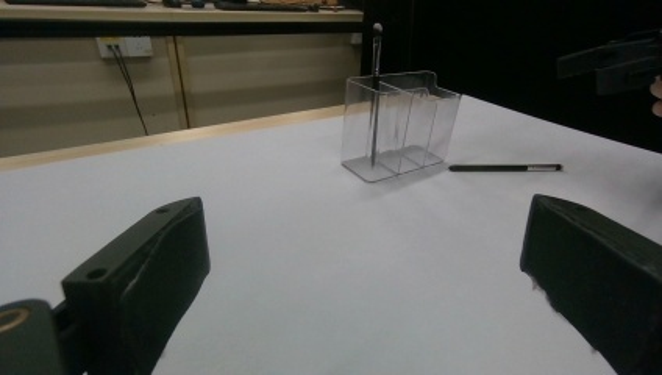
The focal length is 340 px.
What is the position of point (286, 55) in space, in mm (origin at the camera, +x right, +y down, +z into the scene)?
(-212, -625, 1595)

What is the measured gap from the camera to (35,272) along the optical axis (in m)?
0.236

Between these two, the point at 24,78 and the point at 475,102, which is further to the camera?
the point at 24,78

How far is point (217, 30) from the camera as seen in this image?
105.7 centimetres

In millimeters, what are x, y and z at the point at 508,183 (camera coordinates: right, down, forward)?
(204, -5, 390)

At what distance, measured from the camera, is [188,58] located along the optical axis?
4.470 feet

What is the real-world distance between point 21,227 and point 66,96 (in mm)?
1181

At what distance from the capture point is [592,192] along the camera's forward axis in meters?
0.381

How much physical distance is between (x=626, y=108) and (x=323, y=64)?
49.28 inches

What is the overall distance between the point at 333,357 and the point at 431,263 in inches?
4.48

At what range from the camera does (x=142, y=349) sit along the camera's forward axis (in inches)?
2.43

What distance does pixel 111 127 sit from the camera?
4.283 ft

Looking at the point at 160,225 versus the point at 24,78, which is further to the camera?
the point at 24,78

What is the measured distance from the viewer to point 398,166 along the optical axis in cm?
38.3

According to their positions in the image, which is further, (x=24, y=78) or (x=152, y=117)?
(x=152, y=117)

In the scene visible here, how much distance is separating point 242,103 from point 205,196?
134.1 cm

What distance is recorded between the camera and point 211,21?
1.065 meters

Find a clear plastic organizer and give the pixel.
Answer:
(400,122)
